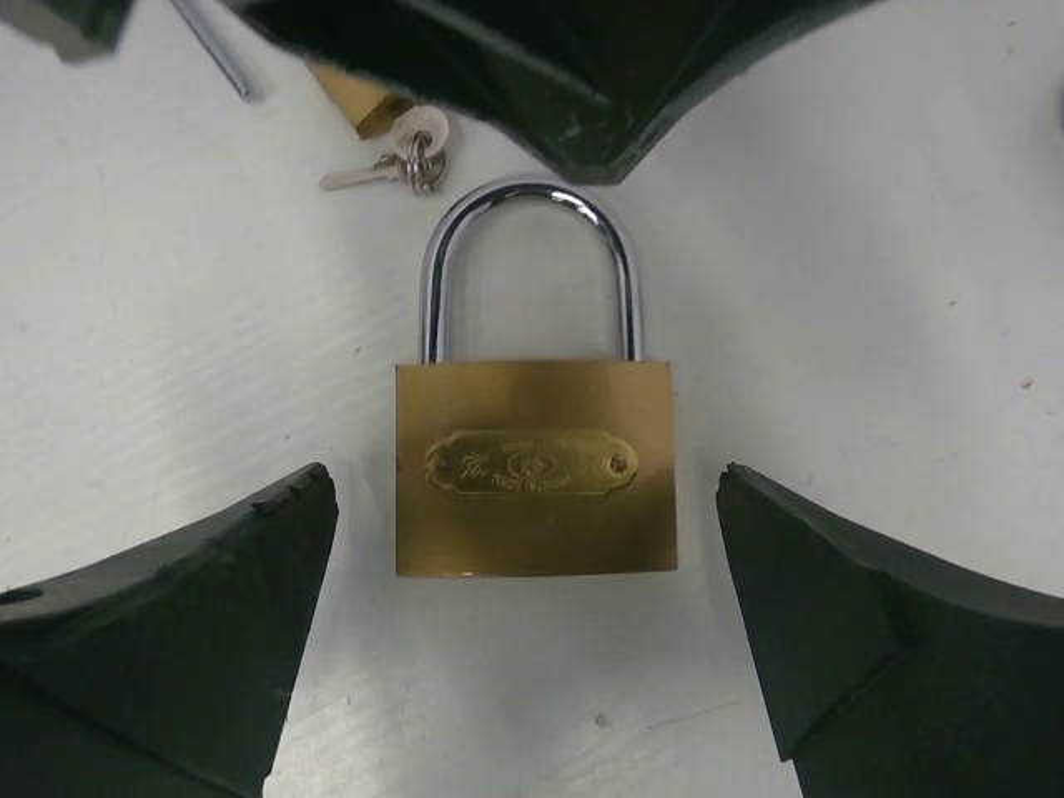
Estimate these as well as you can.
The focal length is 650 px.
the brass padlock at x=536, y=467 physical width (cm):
6.5
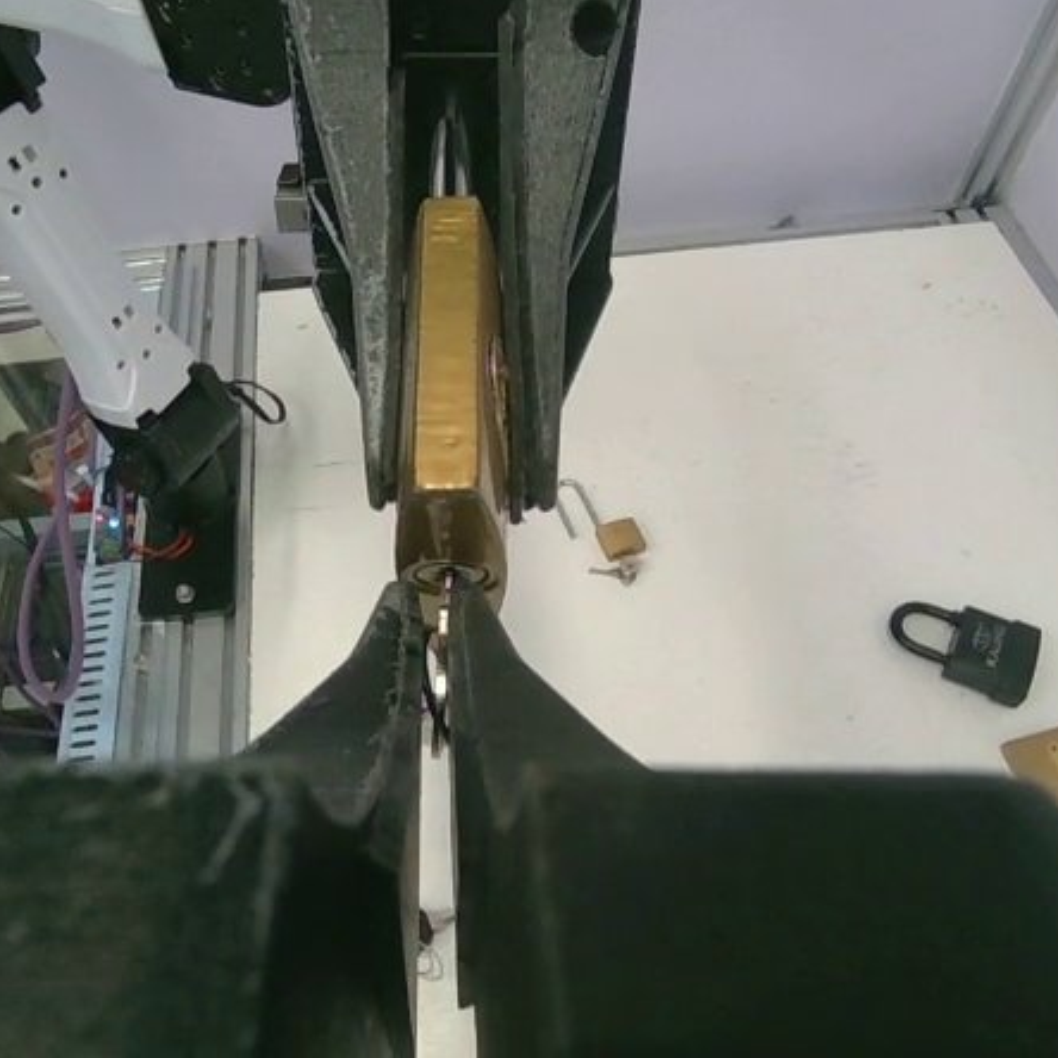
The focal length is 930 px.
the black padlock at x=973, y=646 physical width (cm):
5.3
